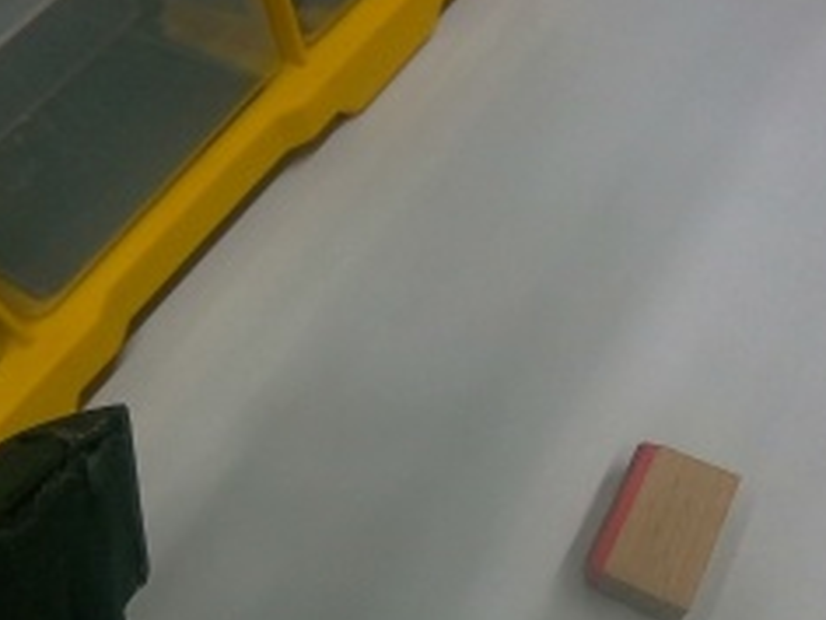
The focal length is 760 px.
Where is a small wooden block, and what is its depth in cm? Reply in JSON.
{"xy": [670, 513], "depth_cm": 17.3}
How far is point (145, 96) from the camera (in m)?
0.199
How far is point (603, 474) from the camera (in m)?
0.195
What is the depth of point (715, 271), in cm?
22.2
